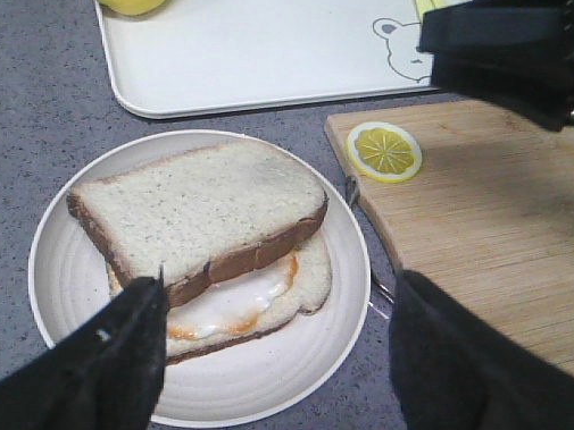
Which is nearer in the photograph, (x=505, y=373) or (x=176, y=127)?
(x=505, y=373)

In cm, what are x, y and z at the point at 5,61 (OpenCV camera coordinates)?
(-22.1, -12.0, 43.0)

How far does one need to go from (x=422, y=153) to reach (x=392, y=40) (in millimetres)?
159

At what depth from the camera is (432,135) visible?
44.8cm

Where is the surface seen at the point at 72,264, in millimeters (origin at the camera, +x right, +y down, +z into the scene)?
(-127, 29, 332)

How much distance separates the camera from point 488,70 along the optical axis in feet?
0.980

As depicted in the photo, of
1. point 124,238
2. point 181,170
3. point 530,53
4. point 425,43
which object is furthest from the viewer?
point 181,170

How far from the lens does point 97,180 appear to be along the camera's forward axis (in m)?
0.341

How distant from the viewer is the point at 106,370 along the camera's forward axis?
0.083 metres

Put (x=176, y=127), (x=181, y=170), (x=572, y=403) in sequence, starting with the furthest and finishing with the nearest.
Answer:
1. (x=176, y=127)
2. (x=181, y=170)
3. (x=572, y=403)

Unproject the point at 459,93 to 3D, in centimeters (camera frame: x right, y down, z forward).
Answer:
(9.7, -6.8, 31.1)

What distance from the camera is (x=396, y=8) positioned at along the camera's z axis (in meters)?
0.567

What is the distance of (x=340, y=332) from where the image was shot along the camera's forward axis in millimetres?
330

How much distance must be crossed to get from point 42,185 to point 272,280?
0.555 ft

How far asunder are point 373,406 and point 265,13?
0.371 meters

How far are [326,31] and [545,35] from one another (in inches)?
12.09

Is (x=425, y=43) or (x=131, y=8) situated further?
(x=131, y=8)

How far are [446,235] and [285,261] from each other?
12.1 cm

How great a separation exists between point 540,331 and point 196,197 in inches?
9.00

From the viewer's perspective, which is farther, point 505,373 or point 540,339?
point 540,339

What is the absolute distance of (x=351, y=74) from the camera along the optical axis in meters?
0.496

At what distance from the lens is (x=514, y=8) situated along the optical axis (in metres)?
0.252

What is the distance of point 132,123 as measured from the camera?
0.417 metres
